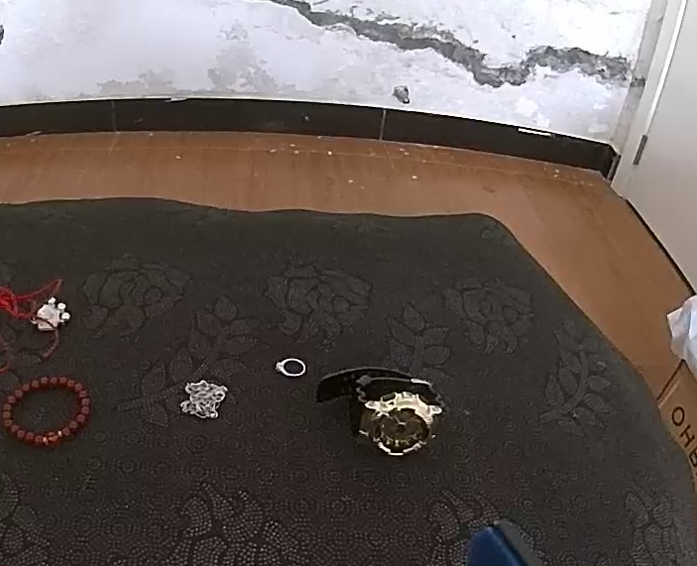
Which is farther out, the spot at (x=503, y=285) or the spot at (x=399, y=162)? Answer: the spot at (x=399, y=162)
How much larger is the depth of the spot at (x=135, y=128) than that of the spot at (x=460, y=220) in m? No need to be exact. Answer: about 1.0 metres
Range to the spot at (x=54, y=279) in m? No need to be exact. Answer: about 0.5 metres
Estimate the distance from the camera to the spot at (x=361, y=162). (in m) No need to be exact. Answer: about 1.7 metres
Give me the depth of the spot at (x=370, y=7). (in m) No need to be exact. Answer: about 1.6 metres
